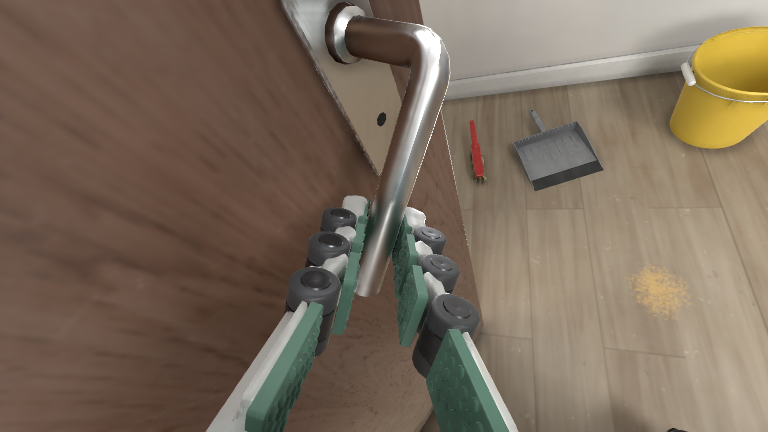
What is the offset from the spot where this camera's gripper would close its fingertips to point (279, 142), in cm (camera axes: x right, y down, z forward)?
(-4.9, -4.6, 0.3)

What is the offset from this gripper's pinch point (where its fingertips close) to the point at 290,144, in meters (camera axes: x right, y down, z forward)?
(-0.045, -0.046, 0.009)

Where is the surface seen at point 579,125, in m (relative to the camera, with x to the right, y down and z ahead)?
(0.740, -0.343, 1.200)

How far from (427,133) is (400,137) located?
0.011m

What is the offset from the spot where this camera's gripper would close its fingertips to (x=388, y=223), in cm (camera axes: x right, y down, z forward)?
(0.4, -0.7, -1.0)

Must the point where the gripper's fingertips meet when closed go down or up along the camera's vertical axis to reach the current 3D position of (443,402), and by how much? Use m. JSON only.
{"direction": "down", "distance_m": 0.038}

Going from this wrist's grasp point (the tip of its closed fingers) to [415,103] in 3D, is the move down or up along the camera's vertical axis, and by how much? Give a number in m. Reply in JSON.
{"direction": "up", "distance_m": 0.054}

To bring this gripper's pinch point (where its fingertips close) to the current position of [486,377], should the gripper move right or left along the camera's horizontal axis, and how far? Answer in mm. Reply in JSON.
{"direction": "right", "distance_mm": 26}

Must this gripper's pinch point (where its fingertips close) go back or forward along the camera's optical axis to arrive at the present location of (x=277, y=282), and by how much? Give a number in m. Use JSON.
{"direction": "forward", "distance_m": 0.044}

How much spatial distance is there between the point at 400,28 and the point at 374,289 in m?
0.117

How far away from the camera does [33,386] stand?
0.384 ft

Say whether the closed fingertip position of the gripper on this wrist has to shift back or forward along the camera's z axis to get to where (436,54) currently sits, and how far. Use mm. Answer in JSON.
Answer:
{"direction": "back", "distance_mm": 31}

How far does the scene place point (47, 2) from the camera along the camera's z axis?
0.082 meters

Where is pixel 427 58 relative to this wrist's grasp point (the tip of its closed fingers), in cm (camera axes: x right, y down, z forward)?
(1.8, -6.9, -3.2)

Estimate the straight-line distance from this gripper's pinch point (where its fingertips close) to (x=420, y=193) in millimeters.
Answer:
146

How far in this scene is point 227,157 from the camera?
13.6cm

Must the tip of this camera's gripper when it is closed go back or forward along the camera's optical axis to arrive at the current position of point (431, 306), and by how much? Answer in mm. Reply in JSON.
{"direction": "back", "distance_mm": 54}

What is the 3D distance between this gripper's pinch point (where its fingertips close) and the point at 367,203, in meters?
0.019

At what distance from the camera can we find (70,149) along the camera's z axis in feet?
0.320
